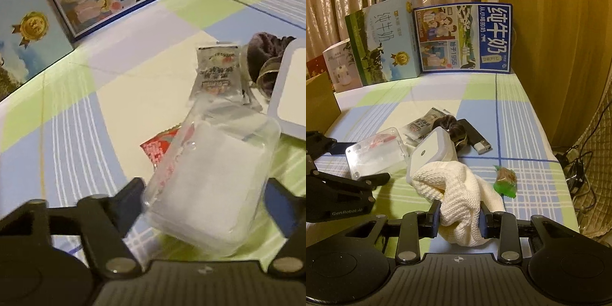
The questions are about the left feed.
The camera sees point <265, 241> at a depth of 144 mm.
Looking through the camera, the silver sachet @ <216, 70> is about 217 mm away.
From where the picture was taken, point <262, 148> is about 153 mm away.
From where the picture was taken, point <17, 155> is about 301 mm away.
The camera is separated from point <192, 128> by 170 mm.
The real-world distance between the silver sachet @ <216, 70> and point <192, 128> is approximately 74 mm.
